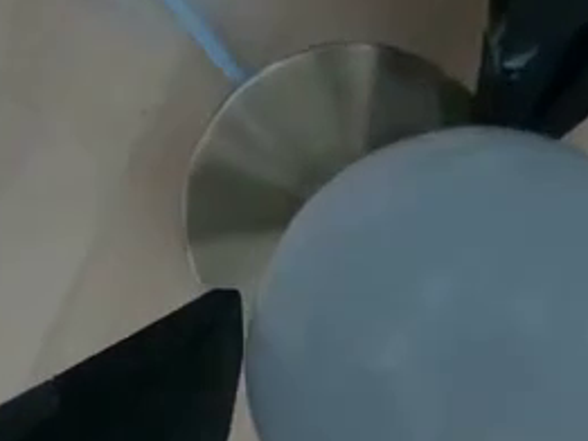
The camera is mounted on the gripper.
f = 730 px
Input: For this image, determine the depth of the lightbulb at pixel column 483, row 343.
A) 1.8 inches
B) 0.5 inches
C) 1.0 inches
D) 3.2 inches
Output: D) 3.2 inches
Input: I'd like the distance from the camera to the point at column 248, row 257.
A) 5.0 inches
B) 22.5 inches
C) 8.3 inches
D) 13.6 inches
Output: C) 8.3 inches
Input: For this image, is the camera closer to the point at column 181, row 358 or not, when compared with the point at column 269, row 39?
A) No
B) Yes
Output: B) Yes
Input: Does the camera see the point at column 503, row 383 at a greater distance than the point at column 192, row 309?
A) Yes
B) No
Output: B) No
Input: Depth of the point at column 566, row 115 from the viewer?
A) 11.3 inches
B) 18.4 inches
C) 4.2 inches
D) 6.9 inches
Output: D) 6.9 inches
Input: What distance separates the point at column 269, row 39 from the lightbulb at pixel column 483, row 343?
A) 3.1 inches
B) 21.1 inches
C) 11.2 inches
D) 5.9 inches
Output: D) 5.9 inches
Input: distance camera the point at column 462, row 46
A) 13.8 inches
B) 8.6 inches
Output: B) 8.6 inches
